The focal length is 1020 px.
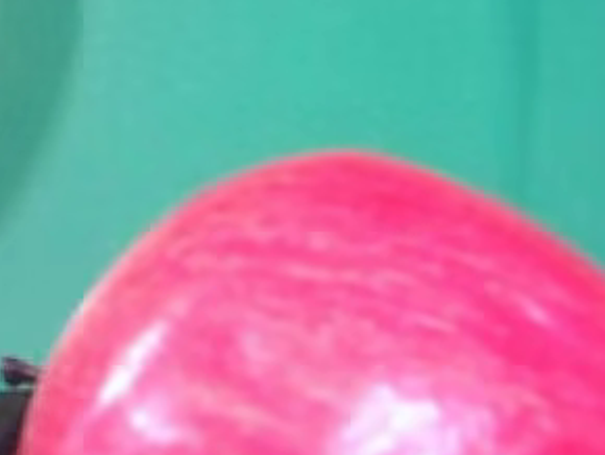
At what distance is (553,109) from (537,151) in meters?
0.012

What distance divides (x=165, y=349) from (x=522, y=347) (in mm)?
29

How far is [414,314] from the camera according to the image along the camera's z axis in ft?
0.269

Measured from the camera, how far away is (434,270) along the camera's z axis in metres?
0.085

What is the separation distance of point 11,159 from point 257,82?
6.4 cm

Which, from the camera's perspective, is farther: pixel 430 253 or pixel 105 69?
pixel 105 69

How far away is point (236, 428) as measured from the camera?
0.078m

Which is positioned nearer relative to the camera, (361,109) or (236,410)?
(236,410)

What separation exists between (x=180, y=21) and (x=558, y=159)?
0.334 ft

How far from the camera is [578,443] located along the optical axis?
0.079 metres

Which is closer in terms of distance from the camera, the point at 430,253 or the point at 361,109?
the point at 430,253

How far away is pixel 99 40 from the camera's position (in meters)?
0.263

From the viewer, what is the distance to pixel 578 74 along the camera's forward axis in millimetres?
255

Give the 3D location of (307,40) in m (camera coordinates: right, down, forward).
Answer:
(0.001, -0.048, 0.260)

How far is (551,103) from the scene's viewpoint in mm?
254

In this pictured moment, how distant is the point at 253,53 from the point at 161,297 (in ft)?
0.593

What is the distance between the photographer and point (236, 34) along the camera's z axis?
0.262 m

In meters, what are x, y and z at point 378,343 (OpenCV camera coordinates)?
(0.006, 0.009, 0.080)

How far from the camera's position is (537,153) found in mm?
251

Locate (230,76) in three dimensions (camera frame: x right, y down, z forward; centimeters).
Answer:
(-1.8, -3.8, 25.9)
